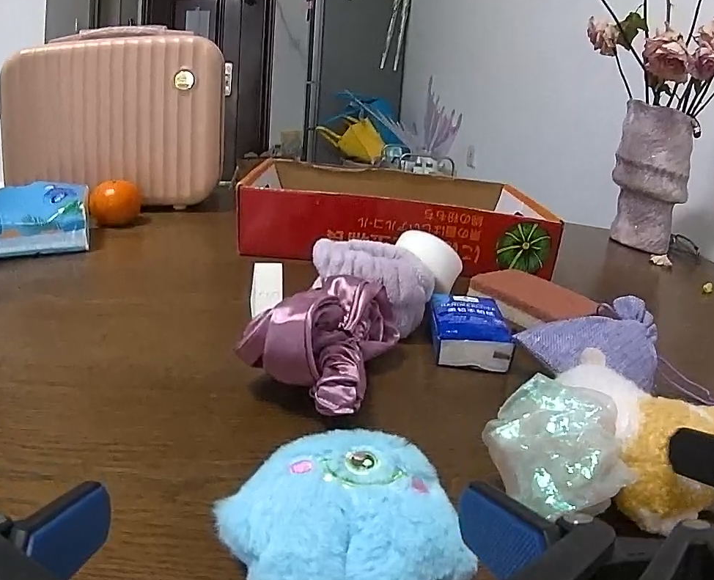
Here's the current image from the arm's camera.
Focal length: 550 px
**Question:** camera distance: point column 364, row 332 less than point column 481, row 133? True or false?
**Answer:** true

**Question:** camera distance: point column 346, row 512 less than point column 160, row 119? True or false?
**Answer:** true

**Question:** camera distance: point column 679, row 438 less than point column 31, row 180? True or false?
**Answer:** true

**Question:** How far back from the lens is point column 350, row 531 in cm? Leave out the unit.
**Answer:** 17.6

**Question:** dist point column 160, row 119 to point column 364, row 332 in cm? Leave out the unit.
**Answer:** 47.1

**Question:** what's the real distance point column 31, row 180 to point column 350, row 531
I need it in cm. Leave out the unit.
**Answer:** 67.0

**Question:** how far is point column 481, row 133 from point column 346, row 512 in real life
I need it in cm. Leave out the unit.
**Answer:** 207.6

